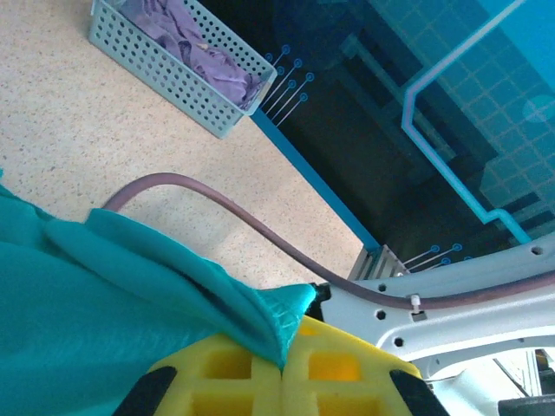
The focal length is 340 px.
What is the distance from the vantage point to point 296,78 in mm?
692

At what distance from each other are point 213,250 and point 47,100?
30.1 cm

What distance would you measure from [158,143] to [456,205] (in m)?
0.56

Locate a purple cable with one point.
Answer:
(261, 229)

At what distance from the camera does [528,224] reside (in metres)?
0.61

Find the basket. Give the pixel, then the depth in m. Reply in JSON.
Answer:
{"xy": [166, 73], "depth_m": 0.544}

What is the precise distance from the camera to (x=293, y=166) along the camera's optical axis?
2.341ft

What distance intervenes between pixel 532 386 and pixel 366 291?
937 millimetres

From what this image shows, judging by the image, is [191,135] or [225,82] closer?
[191,135]

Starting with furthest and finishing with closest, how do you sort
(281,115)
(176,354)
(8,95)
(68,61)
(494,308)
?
1. (281,115)
2. (68,61)
3. (8,95)
4. (494,308)
5. (176,354)

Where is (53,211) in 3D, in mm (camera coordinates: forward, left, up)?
(383, 257, -4)

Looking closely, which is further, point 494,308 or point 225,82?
point 225,82

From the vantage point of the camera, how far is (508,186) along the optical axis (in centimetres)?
59.9

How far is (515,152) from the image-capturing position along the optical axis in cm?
57.0

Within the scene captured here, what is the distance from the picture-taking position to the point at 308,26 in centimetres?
63.4

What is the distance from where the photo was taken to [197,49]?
2.097 ft

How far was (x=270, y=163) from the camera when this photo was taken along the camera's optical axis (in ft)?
2.20

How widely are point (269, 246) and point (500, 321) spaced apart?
379 millimetres

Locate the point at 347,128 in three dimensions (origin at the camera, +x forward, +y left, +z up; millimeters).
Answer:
(691, -143, 161)
